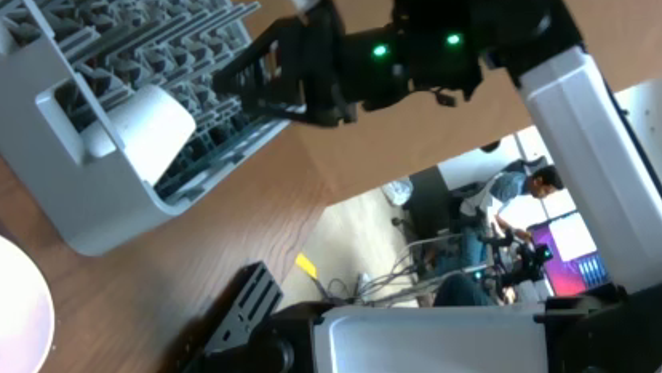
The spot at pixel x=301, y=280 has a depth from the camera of 257 cm.
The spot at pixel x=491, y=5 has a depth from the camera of 37 cm.
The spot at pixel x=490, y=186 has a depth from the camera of 394 cm.
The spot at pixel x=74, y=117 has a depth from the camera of 46 cm.
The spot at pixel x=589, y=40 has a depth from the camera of 80 cm.
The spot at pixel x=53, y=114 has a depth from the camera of 44 cm.
